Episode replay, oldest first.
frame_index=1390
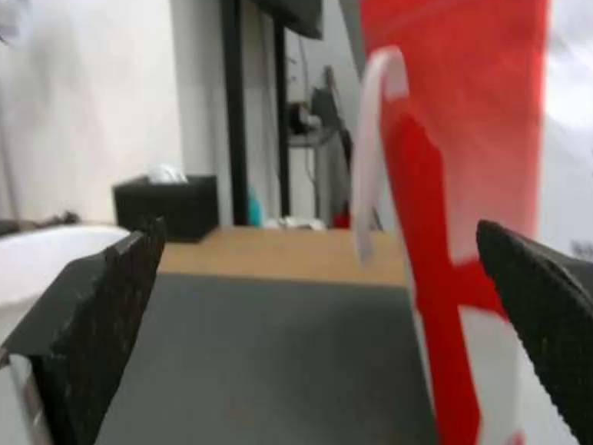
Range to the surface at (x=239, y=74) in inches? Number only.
38.8
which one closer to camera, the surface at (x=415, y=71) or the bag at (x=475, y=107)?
bag at (x=475, y=107)
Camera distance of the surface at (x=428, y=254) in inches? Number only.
9.6
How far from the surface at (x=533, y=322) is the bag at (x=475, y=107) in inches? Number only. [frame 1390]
5.2
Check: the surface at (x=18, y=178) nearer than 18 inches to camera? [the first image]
No.
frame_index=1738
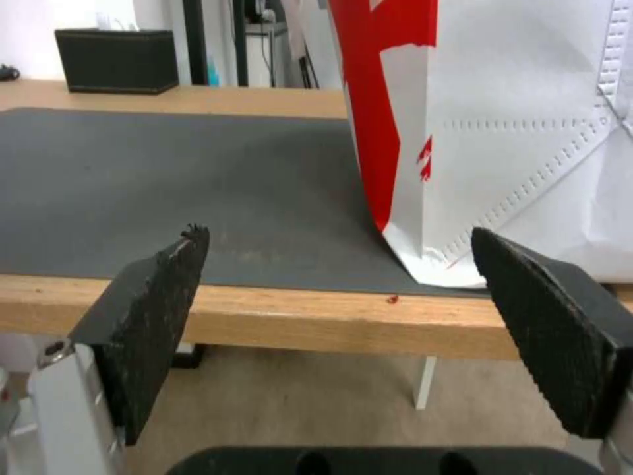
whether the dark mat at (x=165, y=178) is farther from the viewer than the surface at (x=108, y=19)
No.
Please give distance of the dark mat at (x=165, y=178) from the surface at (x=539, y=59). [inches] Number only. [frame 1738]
14.6
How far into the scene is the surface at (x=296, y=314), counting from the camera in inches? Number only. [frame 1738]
9.6
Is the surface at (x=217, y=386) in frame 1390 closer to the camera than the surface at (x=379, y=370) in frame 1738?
Yes.
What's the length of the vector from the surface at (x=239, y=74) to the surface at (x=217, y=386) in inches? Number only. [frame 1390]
28.4
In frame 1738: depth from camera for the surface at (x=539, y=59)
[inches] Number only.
7.9
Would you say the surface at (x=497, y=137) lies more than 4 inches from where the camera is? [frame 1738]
Yes.
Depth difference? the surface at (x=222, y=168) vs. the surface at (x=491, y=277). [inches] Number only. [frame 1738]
11.5
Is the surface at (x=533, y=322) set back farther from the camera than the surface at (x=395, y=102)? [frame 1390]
No.
